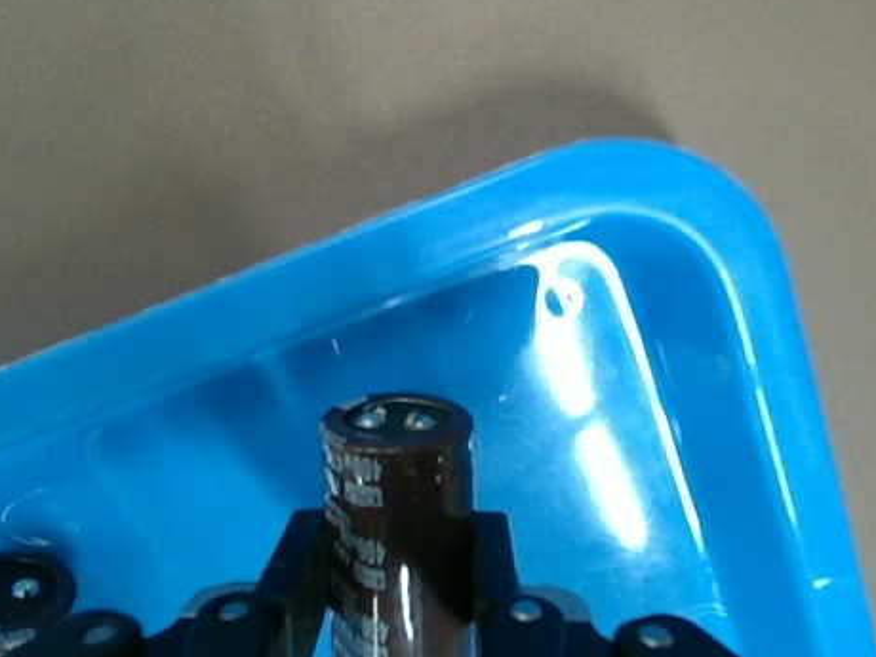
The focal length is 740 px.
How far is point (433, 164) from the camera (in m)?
0.158
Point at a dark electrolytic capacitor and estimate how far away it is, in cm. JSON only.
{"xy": [397, 450], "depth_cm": 13.3}
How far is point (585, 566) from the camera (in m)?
0.186
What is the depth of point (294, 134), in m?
0.154
